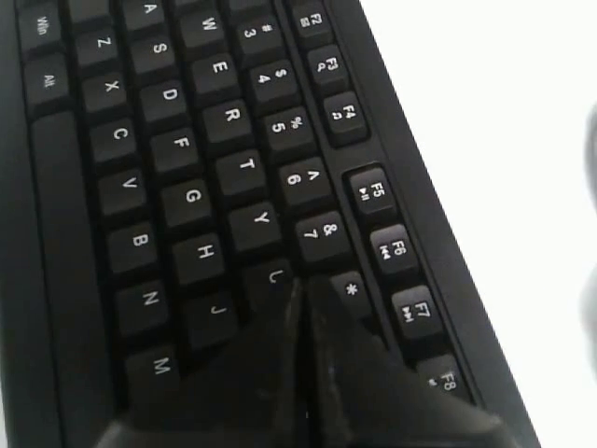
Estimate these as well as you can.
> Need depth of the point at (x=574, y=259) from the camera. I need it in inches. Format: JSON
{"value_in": 5.9}
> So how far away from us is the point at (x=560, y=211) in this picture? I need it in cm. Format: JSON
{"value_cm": 15.5}
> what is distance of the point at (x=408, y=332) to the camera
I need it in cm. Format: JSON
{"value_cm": 12.7}
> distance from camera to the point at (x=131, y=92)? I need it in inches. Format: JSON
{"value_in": 6.3}
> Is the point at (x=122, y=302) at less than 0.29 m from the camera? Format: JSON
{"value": true}
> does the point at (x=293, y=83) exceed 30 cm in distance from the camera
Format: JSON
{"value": false}
